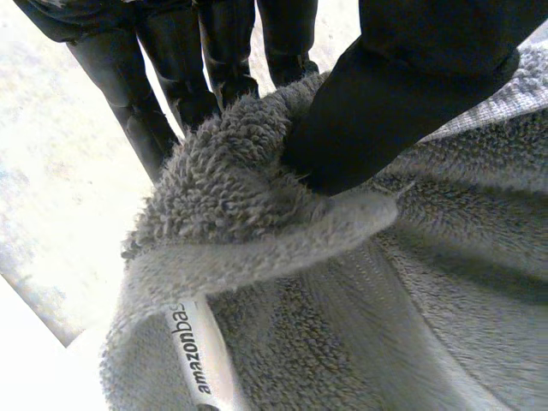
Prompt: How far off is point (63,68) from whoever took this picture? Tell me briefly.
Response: Point (63,68) appears at a camera distance of 55cm.

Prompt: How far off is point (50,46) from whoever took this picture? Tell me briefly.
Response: Point (50,46) appears at a camera distance of 54cm.

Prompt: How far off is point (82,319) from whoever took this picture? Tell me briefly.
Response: Point (82,319) appears at a camera distance of 61cm.

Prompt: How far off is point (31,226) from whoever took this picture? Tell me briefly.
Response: Point (31,226) appears at a camera distance of 57cm.

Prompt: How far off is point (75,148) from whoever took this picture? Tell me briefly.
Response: Point (75,148) appears at a camera distance of 57cm.

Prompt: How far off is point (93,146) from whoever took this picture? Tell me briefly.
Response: Point (93,146) appears at a camera distance of 58cm.

